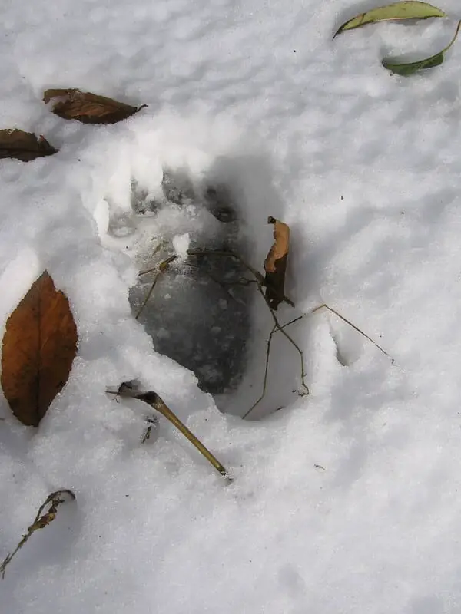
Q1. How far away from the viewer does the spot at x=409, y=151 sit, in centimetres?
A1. It's about 64.0 cm away.

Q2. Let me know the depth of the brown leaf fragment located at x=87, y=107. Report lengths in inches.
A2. It's about 25.5 in away.

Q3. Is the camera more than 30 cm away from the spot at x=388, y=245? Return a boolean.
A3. True

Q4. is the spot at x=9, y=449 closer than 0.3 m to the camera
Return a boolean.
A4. False

